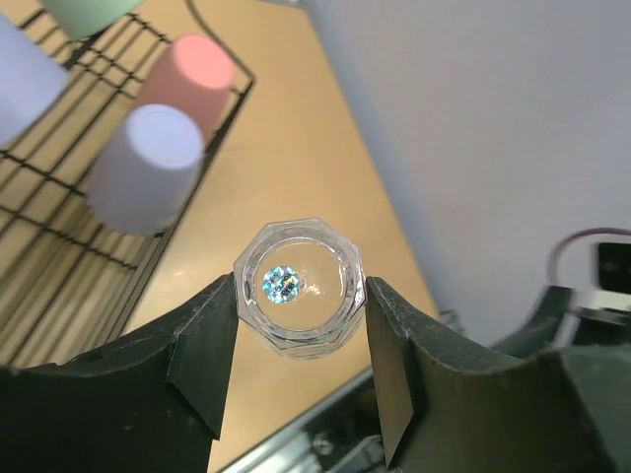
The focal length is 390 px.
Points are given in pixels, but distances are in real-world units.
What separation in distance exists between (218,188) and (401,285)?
38.2 cm

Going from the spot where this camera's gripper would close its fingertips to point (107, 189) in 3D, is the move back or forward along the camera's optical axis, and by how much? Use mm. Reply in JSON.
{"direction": "forward", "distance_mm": 145}

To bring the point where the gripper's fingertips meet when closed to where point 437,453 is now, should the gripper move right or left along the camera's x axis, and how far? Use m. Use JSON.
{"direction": "right", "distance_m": 0.028}

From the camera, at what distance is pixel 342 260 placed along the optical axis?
0.139 meters

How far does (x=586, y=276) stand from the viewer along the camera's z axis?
1.936ft

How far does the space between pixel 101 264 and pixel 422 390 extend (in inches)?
17.84

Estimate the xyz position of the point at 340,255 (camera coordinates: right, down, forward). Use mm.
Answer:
(8, 5, 139)

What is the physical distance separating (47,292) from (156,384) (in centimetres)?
41.5

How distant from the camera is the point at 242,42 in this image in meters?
0.684

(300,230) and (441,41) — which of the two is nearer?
(300,230)

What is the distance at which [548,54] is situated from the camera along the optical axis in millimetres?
551

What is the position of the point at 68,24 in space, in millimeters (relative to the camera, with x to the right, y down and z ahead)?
(-167, -146, 255)

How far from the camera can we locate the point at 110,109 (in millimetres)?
504

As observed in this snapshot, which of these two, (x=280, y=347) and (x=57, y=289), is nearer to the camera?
(x=280, y=347)

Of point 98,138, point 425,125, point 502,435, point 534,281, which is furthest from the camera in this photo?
point 425,125

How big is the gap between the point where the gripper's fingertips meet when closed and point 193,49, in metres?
0.249

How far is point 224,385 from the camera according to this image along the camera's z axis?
0.406 feet

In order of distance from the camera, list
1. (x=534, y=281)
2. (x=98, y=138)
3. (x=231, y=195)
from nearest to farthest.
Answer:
1. (x=98, y=138)
2. (x=231, y=195)
3. (x=534, y=281)

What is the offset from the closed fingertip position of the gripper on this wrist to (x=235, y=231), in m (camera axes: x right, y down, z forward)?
(-0.114, -0.032, 0.409)

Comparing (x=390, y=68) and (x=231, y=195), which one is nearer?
(x=231, y=195)

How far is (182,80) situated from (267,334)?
243 millimetres

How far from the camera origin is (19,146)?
1.405ft

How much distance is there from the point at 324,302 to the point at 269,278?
21mm

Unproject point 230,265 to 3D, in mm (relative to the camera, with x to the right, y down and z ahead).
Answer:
(-123, 33, 537)

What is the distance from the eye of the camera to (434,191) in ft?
2.428

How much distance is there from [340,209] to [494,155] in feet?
0.900

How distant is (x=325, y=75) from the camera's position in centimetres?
79.5
